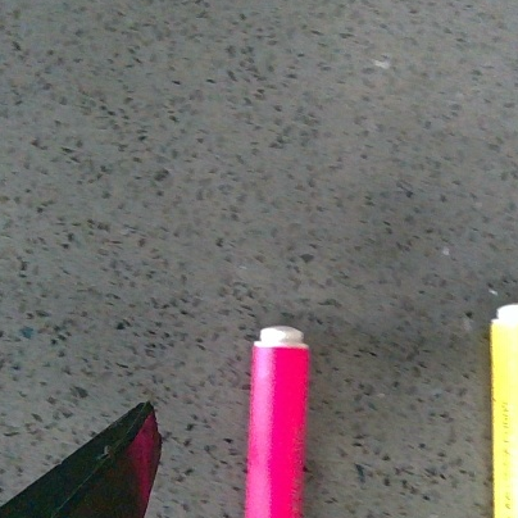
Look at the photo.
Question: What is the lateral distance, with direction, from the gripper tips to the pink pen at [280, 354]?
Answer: Close to 1.9 centimeters to the left.

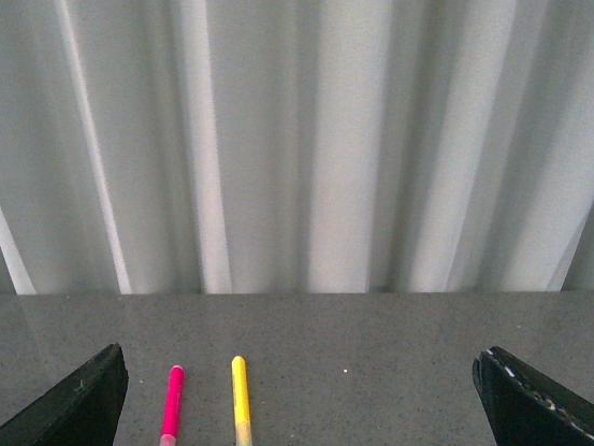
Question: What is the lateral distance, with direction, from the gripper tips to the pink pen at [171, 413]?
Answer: Close to 9.9 centimeters to the left.

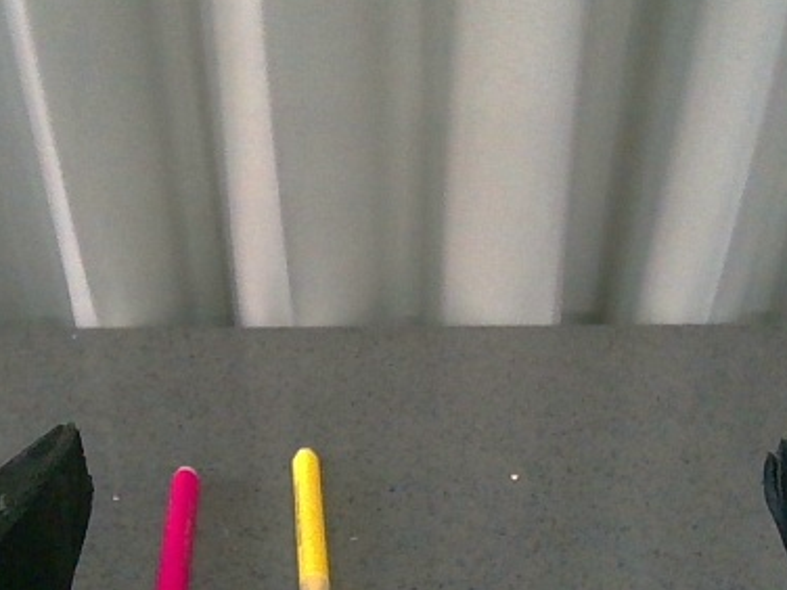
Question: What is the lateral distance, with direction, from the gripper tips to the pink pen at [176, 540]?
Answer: Close to 10.1 centimeters to the left.

